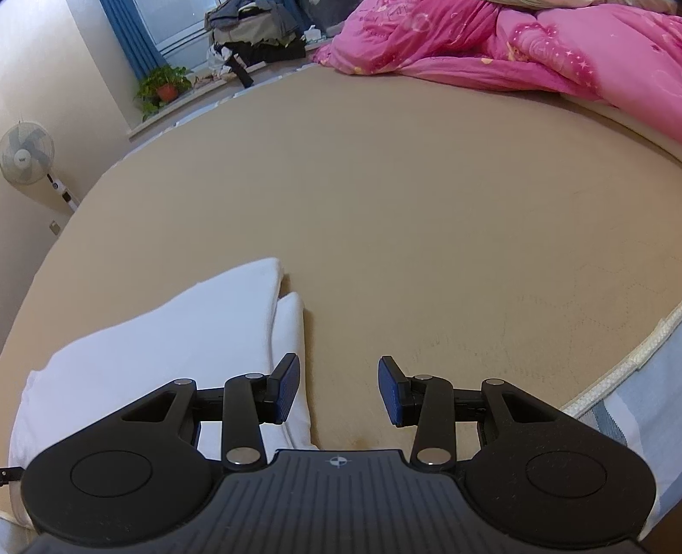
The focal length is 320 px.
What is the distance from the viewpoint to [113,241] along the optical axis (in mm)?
579

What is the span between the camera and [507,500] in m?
0.04

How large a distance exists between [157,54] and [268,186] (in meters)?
2.30

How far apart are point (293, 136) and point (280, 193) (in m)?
0.23

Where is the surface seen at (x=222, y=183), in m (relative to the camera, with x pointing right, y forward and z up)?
(-0.221, 0.566, 0.176)

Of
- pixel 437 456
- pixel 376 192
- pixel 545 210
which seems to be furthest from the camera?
pixel 376 192

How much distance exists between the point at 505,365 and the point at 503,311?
0.05m

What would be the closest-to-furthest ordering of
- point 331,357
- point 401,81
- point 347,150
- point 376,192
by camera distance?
point 331,357, point 376,192, point 347,150, point 401,81

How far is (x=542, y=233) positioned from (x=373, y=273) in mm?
190

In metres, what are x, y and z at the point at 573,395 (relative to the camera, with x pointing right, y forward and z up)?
(0.178, 0.191, -0.089)

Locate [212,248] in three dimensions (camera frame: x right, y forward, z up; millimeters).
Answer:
(-176, 421, 40)

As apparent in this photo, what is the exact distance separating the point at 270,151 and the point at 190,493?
2.110 feet

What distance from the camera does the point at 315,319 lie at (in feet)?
0.97

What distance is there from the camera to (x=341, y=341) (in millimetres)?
276

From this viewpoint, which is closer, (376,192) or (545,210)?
(545,210)

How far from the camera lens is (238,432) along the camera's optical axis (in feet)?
0.22

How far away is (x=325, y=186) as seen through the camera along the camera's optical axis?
0.45 m

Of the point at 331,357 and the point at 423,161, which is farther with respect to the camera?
the point at 423,161

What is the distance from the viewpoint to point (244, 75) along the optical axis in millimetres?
1556

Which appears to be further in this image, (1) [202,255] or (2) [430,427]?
(1) [202,255]

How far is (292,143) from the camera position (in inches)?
23.79

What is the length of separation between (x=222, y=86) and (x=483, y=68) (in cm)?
160.0

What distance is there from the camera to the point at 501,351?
0.23m
